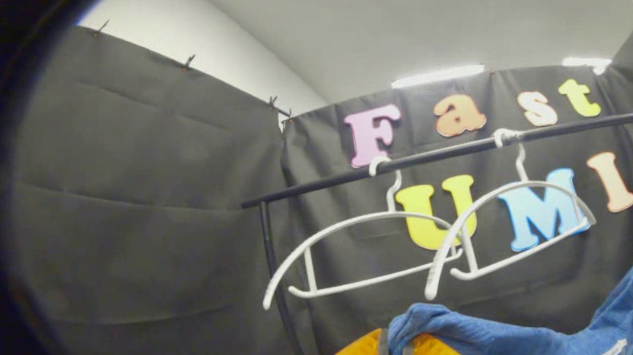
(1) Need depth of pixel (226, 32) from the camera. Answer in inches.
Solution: about 75.8 inches
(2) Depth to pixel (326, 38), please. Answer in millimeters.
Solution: about 2294 millimeters
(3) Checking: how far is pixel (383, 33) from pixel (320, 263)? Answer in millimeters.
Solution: about 2323 millimeters
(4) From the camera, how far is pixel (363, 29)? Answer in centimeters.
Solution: about 208.6 centimeters
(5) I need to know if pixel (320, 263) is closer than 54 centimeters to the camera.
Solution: no
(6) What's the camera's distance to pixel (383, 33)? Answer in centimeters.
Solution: about 208.3 centimeters
